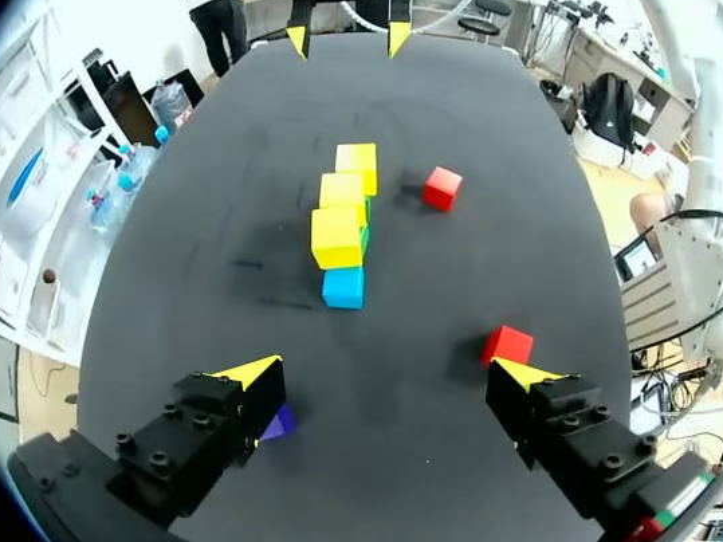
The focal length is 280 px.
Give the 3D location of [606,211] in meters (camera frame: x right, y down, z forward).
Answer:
(1.354, -0.318, 1.101)

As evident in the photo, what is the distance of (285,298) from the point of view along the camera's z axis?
0.834 ft

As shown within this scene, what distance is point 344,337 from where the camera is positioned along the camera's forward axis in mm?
237

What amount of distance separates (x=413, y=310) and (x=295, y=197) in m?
0.176

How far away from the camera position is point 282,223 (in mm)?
289

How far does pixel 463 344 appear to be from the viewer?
0.744 ft

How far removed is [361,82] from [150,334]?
47.7 cm

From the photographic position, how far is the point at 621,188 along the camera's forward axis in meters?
1.173

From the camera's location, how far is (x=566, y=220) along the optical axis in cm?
26.9

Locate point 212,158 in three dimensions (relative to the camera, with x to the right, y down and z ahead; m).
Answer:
(-0.219, -0.158, 0.346)

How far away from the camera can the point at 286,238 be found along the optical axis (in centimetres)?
28.1

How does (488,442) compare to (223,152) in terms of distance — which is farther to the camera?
(223,152)

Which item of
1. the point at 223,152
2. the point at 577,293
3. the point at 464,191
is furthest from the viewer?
the point at 223,152

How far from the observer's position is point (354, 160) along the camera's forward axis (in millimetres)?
199

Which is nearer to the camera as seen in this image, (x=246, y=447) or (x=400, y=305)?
(x=246, y=447)

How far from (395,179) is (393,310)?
150 mm

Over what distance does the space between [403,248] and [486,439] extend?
19.2 centimetres

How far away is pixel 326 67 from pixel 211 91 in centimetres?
25.5

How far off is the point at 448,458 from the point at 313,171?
1.073 ft

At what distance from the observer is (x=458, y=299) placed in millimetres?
243

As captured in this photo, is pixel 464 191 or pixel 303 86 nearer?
pixel 464 191

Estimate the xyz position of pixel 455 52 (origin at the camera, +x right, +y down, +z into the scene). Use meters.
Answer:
(0.196, -0.476, 0.456)

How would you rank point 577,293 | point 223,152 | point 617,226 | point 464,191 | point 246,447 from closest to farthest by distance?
1. point 246,447
2. point 577,293
3. point 464,191
4. point 223,152
5. point 617,226
